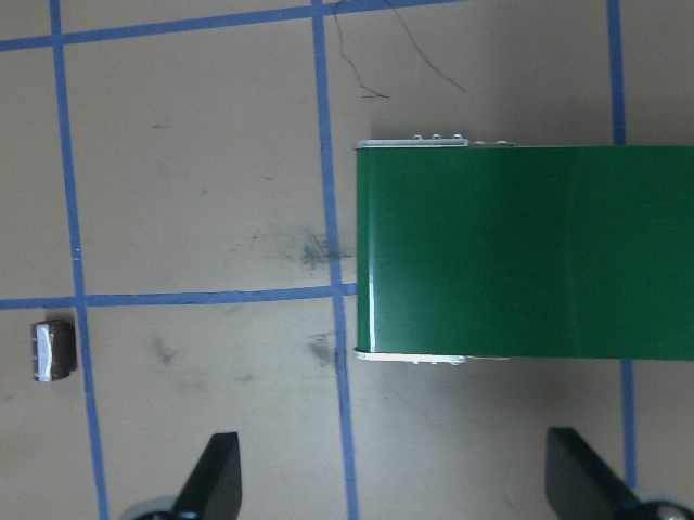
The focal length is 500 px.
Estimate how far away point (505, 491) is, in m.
0.439
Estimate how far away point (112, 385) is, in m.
0.471
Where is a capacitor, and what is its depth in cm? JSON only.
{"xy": [54, 352], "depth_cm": 45.1}
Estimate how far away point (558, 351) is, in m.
0.358
